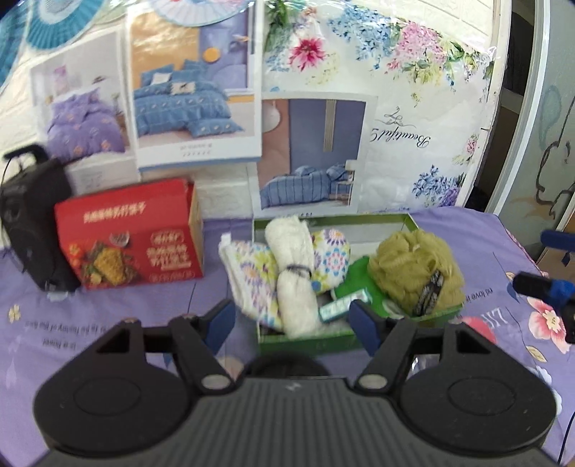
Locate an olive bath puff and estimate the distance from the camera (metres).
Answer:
[417,272], 0.291 metres

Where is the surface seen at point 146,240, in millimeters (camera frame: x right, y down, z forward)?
(-209, 2, 334)

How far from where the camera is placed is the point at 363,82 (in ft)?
1.214

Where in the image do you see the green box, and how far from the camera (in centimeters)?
[409,221], 44.8 centimeters

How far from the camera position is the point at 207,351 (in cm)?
7.3

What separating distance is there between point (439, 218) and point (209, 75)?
53.4 centimetres

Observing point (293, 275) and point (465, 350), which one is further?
point (293, 275)

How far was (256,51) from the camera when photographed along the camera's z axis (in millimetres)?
310

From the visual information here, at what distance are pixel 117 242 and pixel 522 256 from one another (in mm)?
834

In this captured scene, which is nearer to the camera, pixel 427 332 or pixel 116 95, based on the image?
pixel 427 332

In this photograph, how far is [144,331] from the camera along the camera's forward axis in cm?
8.5

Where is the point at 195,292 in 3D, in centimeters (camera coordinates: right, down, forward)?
(-15.3, 8.2, 38.5)

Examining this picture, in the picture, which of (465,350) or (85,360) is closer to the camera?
(85,360)

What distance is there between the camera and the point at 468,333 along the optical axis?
3.07 inches

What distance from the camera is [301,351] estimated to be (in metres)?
0.304

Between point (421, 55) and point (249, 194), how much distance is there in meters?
0.399

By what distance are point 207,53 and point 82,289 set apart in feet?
1.418

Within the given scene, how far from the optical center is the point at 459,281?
0.935ft

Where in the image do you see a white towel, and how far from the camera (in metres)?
(291, 272), 0.327 metres

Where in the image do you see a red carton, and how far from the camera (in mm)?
[129, 236], 324 mm

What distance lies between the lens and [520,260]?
0.476 metres
